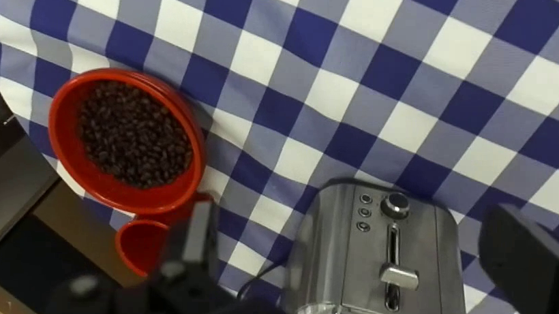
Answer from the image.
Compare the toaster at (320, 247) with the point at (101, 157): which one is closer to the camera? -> The toaster at (320, 247).
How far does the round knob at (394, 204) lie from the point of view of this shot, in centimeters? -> Roughly 48.4 cm.
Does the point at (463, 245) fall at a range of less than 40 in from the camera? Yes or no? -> Yes.
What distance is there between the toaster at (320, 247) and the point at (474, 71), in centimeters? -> Roughly 20.7 cm.
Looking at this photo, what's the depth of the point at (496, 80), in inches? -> Roughly 17.7 in.
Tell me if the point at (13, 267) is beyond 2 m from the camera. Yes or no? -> No.
